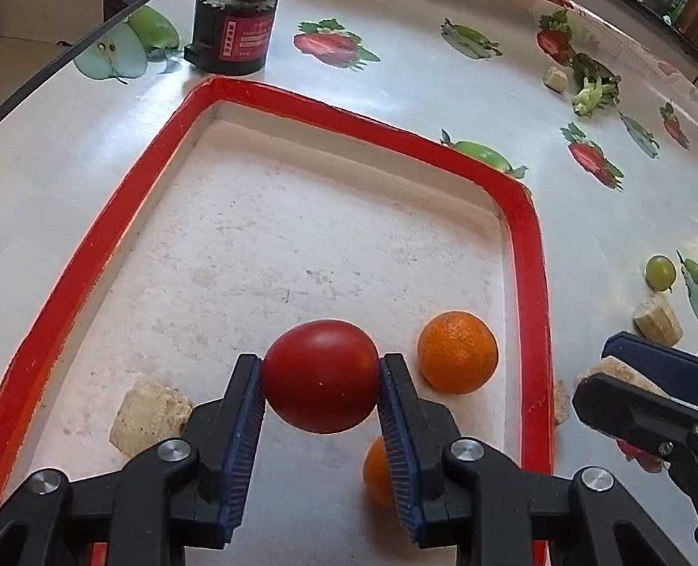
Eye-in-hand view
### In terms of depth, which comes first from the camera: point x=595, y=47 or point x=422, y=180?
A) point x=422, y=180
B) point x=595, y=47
A) point x=422, y=180

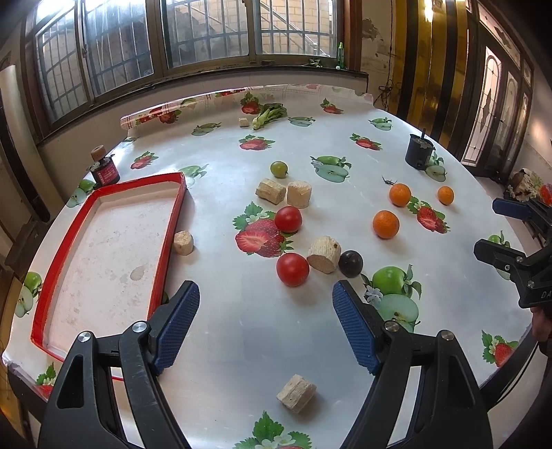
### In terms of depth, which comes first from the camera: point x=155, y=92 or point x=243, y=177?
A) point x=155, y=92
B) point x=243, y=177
B) point x=243, y=177

